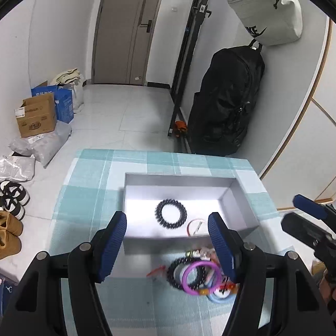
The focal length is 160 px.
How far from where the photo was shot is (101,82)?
81.21 inches

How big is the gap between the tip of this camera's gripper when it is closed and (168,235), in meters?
0.108

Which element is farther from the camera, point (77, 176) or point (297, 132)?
point (297, 132)

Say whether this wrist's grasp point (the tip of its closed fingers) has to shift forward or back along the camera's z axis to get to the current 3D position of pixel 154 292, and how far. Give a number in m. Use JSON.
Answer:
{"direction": "forward", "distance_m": 0.025}

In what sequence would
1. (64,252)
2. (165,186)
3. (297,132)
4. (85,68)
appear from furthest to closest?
(85,68) > (297,132) > (165,186) > (64,252)

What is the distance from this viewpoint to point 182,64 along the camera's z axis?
1.720m

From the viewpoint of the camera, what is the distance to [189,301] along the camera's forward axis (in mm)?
150

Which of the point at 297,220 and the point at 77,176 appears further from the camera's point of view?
the point at 77,176

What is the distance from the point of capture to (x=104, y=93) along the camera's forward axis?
174.7cm

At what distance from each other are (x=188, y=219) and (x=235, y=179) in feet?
0.338

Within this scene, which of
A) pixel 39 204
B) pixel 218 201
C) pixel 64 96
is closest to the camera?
pixel 218 201

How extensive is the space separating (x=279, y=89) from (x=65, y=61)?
73.97 inches

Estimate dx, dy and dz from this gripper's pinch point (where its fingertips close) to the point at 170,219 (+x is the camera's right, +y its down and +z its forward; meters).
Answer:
(0.006, 0.039, 0.114)

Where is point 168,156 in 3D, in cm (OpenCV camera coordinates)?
(0.1, -2.5, 36.1)

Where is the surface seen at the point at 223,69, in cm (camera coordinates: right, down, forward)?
(17.9, -32.1, 42.1)

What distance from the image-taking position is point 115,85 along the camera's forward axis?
2073 millimetres

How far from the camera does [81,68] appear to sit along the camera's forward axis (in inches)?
64.86

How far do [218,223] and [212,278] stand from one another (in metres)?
0.137

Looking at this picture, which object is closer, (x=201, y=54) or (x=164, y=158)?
(x=164, y=158)

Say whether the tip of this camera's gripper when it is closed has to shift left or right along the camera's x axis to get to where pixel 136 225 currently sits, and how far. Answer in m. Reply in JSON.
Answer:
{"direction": "left", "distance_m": 0.045}

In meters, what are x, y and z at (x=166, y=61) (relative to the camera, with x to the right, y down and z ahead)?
(-0.016, -1.566, 1.972)

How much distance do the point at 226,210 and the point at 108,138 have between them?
3.324 ft

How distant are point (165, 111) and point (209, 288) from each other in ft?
5.317

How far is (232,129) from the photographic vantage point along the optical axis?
0.492 meters

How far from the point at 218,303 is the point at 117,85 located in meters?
2.549

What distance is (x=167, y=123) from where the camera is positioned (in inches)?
55.20

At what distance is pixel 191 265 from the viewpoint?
0.558ft
